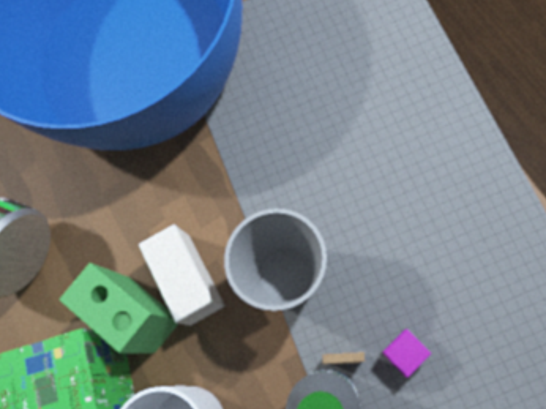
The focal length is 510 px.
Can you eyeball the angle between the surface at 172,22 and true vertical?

90°.

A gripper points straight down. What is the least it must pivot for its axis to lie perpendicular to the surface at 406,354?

0°.

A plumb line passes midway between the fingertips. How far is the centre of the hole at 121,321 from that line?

164 millimetres.

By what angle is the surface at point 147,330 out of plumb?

1°.

